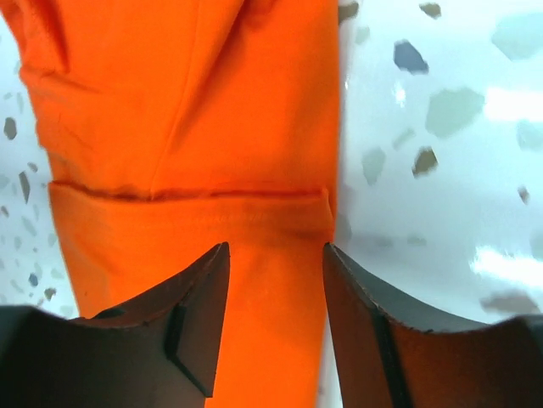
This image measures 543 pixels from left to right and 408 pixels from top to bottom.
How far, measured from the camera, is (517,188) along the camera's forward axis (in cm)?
13.1

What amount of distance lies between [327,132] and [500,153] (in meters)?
0.069

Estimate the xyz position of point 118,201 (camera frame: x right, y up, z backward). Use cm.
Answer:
(-9.3, 0.4, -19.3)

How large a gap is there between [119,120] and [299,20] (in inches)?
4.28

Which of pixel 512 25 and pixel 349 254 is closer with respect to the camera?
pixel 512 25

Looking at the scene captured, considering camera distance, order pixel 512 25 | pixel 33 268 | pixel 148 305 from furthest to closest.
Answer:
pixel 33 268
pixel 512 25
pixel 148 305

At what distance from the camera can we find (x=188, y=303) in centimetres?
8.1

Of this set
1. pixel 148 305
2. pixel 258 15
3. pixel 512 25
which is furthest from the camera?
pixel 258 15

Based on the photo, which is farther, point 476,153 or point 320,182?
point 320,182

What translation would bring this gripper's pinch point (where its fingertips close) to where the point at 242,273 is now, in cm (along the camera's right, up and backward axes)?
(-1.8, -1.7, -3.5)

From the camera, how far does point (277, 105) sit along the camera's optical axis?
0.493ft

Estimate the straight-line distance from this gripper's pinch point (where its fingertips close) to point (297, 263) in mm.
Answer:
28

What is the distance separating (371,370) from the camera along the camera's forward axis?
7.1 centimetres

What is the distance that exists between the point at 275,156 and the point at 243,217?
36 mm

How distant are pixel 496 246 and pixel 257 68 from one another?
129mm

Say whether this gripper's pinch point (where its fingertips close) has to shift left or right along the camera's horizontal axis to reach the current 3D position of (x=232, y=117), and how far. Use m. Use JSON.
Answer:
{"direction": "left", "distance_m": 0.021}

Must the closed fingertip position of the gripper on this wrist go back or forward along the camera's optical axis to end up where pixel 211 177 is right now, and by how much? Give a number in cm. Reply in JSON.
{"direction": "forward", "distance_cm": 2.4}

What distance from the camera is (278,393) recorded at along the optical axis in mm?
203

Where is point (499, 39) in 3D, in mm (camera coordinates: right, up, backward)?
(80, 62, -120)

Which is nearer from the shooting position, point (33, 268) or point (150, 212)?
point (150, 212)

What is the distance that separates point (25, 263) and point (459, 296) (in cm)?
34.4

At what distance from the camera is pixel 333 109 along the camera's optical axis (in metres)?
0.147

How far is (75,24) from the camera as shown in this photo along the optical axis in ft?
0.607

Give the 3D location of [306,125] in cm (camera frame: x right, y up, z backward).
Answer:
(1.3, 3.8, -15.1)

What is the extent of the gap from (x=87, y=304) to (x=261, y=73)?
214mm

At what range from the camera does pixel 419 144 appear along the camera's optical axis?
141mm

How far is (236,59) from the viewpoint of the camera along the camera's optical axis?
0.488 feet
